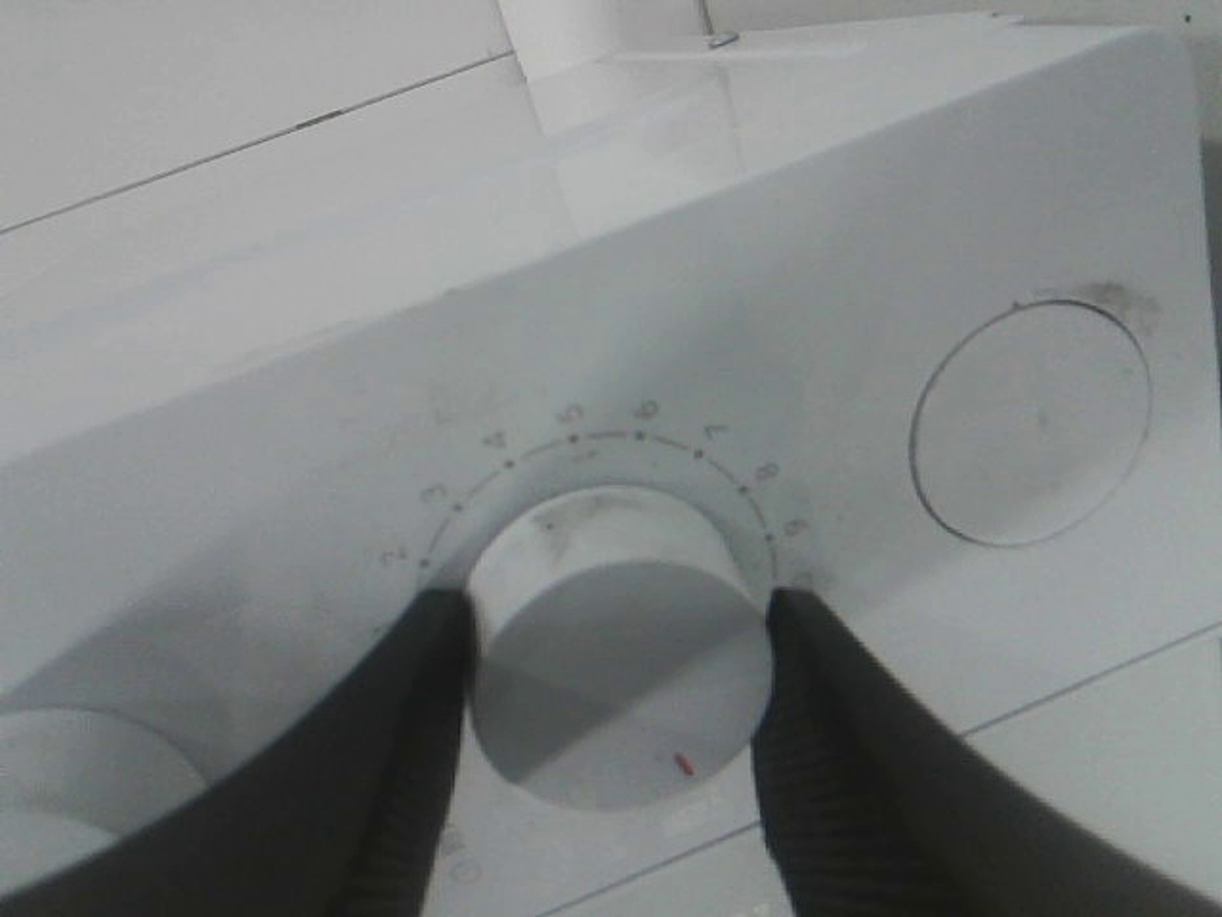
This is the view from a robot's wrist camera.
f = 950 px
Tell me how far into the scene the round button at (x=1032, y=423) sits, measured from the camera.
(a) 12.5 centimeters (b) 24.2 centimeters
a
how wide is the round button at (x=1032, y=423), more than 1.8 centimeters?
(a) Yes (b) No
a
